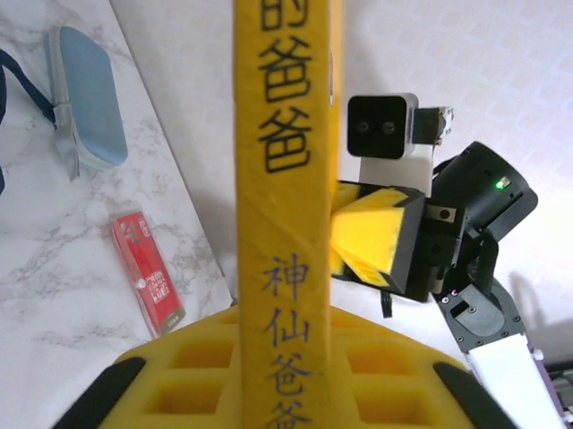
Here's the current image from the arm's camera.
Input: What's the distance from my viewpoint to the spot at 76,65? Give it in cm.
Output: Its depth is about 40.6 centimeters.
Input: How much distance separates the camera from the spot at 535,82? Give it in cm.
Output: The spot at 535,82 sits about 54.0 centimeters away.
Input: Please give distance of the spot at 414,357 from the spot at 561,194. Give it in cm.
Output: Straight line: 66.5 centimeters.
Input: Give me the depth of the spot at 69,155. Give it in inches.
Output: It's roughly 15.0 inches from the lens.
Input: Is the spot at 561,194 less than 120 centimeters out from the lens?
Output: yes
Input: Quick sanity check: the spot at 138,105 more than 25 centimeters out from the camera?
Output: yes
